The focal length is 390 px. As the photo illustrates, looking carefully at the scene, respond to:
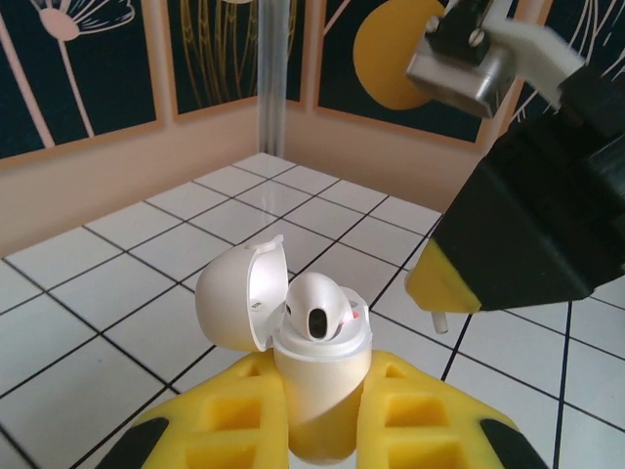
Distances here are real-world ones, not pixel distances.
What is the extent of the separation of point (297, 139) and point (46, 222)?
492 millimetres

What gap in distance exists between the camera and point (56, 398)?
0.320 metres

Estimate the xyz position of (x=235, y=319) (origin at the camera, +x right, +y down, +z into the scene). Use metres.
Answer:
(-0.014, 0.016, 0.075)

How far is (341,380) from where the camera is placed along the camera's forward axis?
0.074 meters

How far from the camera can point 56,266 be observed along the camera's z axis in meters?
0.459

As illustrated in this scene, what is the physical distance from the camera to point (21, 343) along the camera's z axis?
1.189 ft

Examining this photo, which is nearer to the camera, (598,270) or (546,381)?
(598,270)

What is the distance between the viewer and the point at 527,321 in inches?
17.51

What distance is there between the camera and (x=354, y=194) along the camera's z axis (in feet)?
2.253

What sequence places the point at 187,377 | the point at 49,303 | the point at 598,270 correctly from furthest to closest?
1. the point at 49,303
2. the point at 187,377
3. the point at 598,270

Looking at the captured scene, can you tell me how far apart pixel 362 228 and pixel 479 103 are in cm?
43.0

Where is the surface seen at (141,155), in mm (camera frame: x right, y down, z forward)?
(-264, -126, 598)

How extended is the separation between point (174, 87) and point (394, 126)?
0.383m

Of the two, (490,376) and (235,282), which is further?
(490,376)

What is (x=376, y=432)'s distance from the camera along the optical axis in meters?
0.060

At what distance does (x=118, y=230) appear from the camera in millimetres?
534

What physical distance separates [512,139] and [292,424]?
123 millimetres
